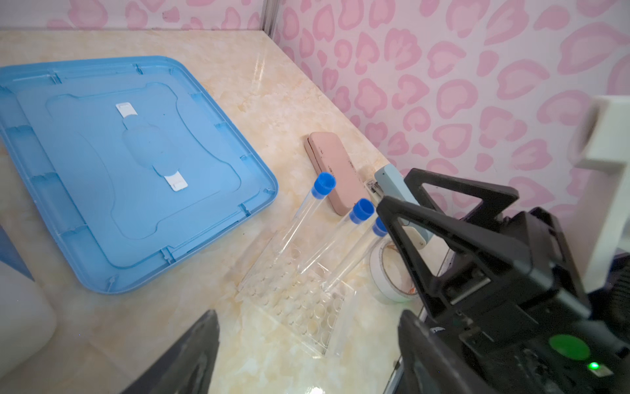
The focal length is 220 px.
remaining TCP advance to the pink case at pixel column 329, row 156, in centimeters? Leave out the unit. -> 33.1
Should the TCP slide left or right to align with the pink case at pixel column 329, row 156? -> right
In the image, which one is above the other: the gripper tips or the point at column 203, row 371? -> the gripper tips
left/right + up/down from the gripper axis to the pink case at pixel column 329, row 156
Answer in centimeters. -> 4.6 right, then 3.3 down
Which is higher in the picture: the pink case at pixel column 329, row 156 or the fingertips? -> the pink case at pixel column 329, row 156
